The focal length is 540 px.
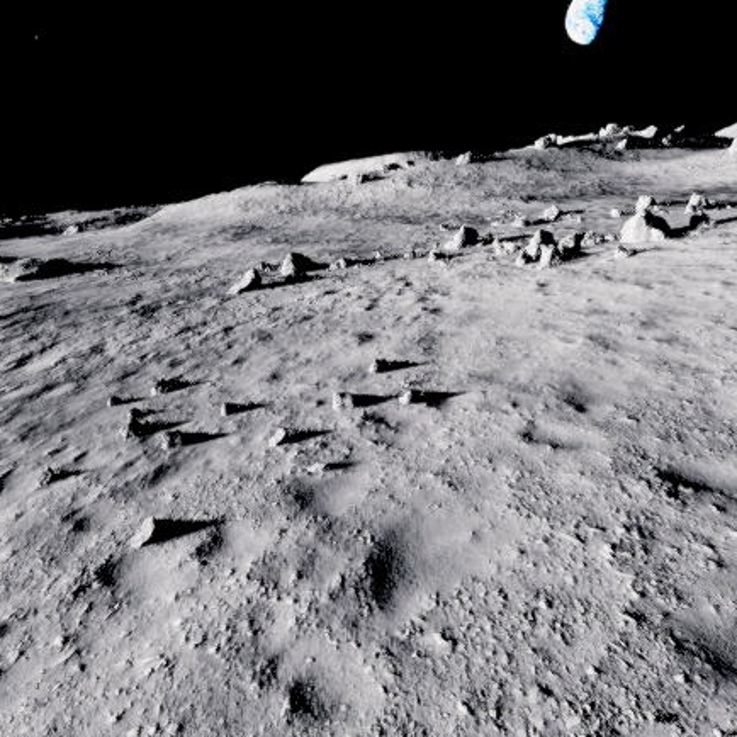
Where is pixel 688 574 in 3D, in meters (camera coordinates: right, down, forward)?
(2.48, 1.59, 4.43)

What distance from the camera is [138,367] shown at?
14432 millimetres

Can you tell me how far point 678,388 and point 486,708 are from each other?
562cm

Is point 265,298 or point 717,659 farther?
point 265,298

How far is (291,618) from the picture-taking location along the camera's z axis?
15.0 feet

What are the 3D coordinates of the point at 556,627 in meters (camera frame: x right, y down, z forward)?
(1.36, 1.88, 4.14)

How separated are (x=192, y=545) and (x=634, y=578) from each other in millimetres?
4181

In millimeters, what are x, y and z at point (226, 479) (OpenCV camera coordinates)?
(-1875, 1443, 7159)

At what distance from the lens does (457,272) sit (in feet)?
71.7

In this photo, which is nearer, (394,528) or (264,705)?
(264,705)

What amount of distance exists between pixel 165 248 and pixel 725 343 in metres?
63.9

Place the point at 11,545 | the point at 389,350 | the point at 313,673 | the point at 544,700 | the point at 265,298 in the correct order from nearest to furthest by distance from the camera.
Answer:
1. the point at 544,700
2. the point at 313,673
3. the point at 11,545
4. the point at 389,350
5. the point at 265,298

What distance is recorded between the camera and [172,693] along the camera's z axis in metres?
4.02

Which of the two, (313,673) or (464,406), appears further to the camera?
(464,406)

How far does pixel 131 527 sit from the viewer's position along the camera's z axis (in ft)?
20.9

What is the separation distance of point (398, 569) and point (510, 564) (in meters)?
0.97

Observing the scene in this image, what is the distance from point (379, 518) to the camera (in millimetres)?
5750

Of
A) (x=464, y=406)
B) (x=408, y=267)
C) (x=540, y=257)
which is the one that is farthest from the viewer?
(x=408, y=267)

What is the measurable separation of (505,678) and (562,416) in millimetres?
4140

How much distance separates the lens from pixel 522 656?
395 cm

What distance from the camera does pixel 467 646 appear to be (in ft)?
13.4

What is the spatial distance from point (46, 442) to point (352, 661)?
317 inches

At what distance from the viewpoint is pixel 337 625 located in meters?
4.44
